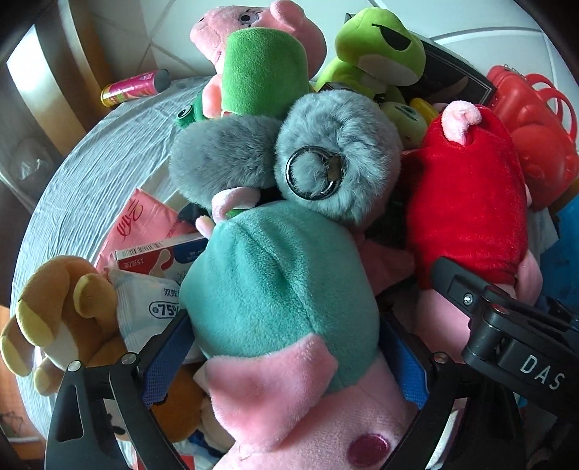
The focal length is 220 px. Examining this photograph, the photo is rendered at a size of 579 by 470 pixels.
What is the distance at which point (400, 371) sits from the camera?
0.07 metres

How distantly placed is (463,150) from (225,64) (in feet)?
0.48

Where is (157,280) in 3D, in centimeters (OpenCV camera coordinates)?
(-8.4, 2.2, 12.9)

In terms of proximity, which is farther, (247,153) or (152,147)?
(152,147)

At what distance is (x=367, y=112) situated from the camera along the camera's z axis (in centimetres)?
8.7

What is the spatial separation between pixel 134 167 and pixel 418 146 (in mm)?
389

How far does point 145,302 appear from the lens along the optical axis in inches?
4.39

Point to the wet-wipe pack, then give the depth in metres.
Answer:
[152,307], 0.112 metres

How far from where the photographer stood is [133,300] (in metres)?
0.11

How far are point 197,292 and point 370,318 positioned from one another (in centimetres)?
8.2

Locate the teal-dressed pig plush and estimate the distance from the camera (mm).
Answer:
(282,289), 80 mm

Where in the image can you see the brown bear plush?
(54, 310)

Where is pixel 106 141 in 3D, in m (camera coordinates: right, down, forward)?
(-0.369, -0.217, 0.310)

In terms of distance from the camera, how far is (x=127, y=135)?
0.31 m

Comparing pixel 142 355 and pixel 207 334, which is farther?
pixel 207 334

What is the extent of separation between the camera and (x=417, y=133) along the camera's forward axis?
0.18m

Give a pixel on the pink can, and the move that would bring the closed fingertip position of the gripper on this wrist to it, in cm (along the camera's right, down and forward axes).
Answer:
[133,86], offset (-34.6, -40.1, 18.9)

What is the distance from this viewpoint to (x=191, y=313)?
0.10 metres

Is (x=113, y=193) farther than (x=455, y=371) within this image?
Yes

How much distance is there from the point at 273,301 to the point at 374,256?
0.245ft

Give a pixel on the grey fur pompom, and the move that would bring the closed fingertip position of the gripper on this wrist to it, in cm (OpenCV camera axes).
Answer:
(336, 159), offset (2.3, -7.3, -4.0)

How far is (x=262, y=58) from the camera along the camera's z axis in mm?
99
